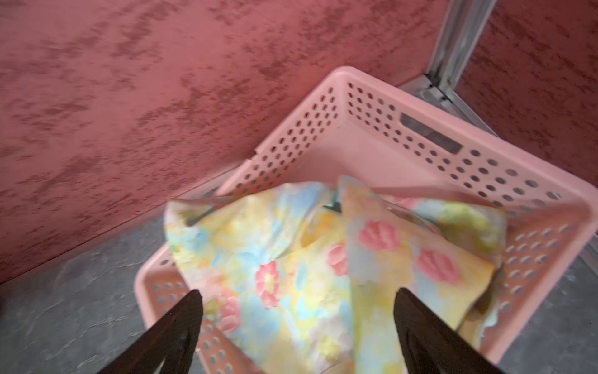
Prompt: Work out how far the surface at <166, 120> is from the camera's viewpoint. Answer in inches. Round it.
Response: ~10 in

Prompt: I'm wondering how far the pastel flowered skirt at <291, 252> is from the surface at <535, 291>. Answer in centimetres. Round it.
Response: ~19 cm

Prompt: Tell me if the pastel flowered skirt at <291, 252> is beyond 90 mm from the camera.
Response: Yes

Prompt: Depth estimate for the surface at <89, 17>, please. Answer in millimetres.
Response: ~164 mm

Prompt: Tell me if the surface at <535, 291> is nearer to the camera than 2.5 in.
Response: No

